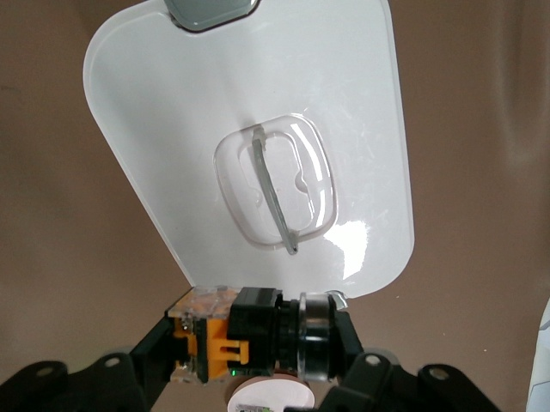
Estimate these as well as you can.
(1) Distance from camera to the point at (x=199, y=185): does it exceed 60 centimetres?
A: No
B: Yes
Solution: A
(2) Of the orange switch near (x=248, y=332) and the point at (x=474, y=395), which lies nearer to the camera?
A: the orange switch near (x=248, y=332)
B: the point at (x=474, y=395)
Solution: B
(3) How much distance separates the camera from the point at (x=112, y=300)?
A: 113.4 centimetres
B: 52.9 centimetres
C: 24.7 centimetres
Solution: B
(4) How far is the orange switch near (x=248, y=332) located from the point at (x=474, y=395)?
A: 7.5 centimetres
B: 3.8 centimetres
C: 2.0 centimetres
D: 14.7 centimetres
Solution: A
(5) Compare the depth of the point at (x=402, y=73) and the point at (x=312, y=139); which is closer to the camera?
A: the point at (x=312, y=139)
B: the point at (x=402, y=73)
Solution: A
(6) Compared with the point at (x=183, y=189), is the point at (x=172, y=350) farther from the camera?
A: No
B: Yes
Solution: A
